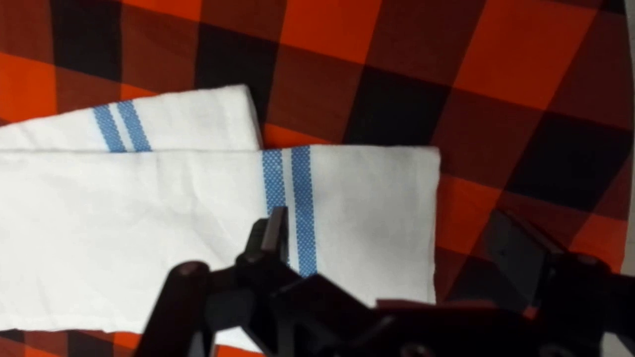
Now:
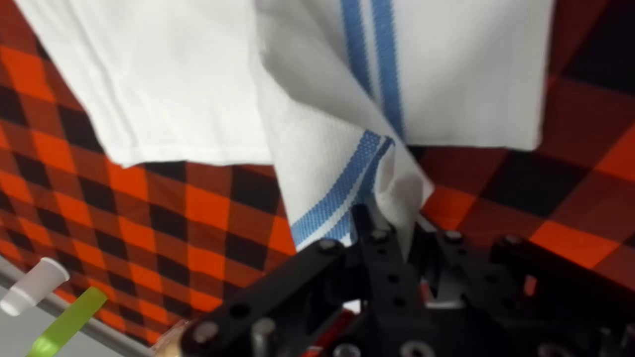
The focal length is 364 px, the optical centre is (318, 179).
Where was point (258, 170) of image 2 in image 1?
[92, 334]
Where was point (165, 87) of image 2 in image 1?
out of view
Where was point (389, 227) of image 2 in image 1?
on the gripper
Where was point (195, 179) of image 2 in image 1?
[33, 343]
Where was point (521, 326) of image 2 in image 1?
on the gripper
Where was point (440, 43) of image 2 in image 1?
[210, 244]
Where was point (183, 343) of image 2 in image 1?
on the gripper
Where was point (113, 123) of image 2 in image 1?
out of view
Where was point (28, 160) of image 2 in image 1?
out of view
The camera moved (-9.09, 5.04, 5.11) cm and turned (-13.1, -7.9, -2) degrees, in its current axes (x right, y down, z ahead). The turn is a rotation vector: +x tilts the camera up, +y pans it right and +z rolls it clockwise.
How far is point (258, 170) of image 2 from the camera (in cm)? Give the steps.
In image 1: (92, 334)
Lens distortion: small
With the camera's turn undone = (92, 334) rotated by (13.1, 7.9, 2) degrees = (164, 230)
Parallax in x = 164 − 258 = -94 px
Pixels from centre = 164 − 318 = -154 px
Depth = (focal length × move right − pixels from centre × move ahead) ÷ parallax = (364 × (-9.09) − (-154) × 5.11) ÷ (-94) = (-3308.76 − (-786.94)) ÷ (-94) = -2521.82 ÷ (-94) = 26.8 cm
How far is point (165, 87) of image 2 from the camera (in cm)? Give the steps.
In image 1: out of view, so can't triangulate
Depth ≈ 23.9 cm
